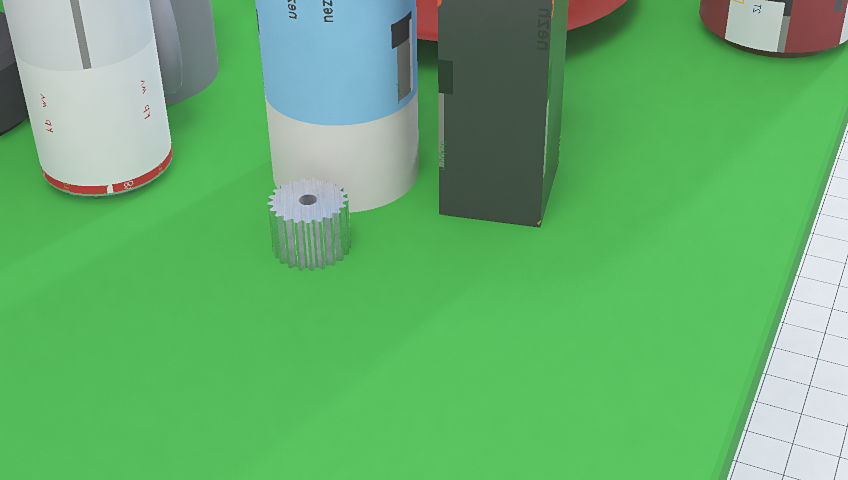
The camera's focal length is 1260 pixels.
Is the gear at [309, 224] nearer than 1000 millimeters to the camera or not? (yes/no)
yes
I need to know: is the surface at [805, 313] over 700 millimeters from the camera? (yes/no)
yes
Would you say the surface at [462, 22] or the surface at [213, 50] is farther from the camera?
the surface at [213, 50]
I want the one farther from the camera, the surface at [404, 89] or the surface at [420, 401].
the surface at [404, 89]
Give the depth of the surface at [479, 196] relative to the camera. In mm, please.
482 millimeters
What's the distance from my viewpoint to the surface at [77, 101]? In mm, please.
473 millimeters
